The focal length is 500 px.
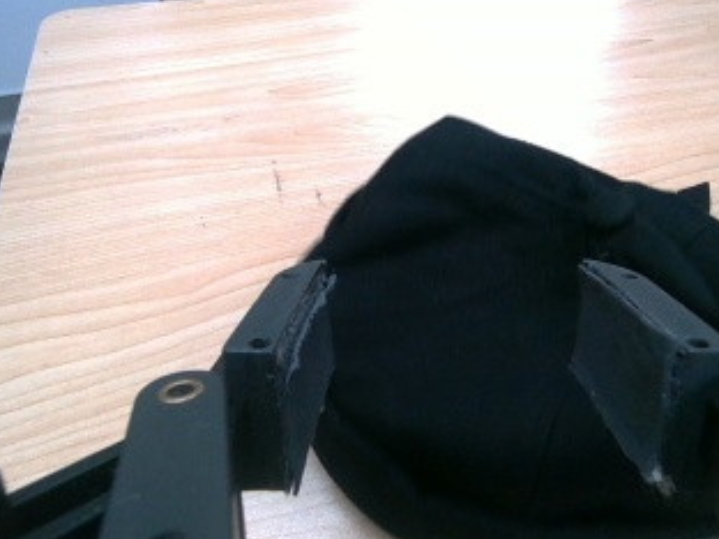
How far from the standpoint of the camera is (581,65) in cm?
37.7

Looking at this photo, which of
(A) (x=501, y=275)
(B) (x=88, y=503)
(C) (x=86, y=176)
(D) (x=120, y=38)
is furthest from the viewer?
(D) (x=120, y=38)

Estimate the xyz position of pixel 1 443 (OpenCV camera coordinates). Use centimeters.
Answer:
(-13.2, 6.5, 19.6)

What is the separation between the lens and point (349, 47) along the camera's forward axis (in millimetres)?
398

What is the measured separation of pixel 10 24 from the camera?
3.787ft

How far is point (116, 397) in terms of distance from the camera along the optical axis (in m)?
0.206

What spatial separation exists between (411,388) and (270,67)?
0.958 feet

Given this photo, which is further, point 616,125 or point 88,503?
point 616,125

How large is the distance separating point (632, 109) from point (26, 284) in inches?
14.91

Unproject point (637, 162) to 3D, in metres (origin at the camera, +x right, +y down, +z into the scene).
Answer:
(0.173, -0.067, 0.297)

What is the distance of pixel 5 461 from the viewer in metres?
0.191

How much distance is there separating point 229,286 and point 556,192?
15.2 cm

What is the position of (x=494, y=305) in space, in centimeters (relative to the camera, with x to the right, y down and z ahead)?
(4.8, 1.3, 17.5)

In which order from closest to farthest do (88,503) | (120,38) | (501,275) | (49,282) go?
(88,503) < (501,275) < (49,282) < (120,38)

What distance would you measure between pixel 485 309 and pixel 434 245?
0.030 m

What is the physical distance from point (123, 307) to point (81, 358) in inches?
1.09

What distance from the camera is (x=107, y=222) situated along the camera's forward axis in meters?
0.273

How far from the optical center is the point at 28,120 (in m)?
0.336

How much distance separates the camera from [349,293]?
188 millimetres

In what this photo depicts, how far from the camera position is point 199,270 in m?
0.249

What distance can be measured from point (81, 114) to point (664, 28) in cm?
47.0

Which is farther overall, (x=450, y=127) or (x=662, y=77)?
(x=662, y=77)

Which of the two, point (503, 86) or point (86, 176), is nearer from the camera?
point (86, 176)
